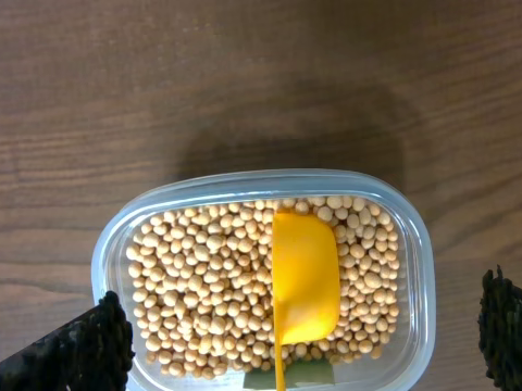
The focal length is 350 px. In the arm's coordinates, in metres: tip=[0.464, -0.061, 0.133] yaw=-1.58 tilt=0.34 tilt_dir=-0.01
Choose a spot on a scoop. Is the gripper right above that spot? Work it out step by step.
Scoop: at (305, 253)
Spot straight below the gripper: (294, 255)
Error right in the picture ≈ 0.005 m
Error up in the picture ≈ 0.001 m
Picture right, in the arm's axes = (cos(yaw), sin(yaw)) = (cos(-1.58), sin(-1.58)) = (-0.009, -1.000)
Picture up, in the arm's axes = (-sin(yaw), cos(yaw)) = (1.000, -0.009)
Move = error right × picture right + error up × picture up = 0.005 × (-0.009, -1.000) + 0.001 × (1.000, -0.009) = (0.001, -0.005) m
Target = tip + move = (0.464, -0.061) + (0.001, -0.005) = (0.465, -0.066) m
Distance to move = √(0.001² + (-0.005)²) = 0.005 m
Lined up (within 0.02 m)? 0.005 < 0.02, so yes
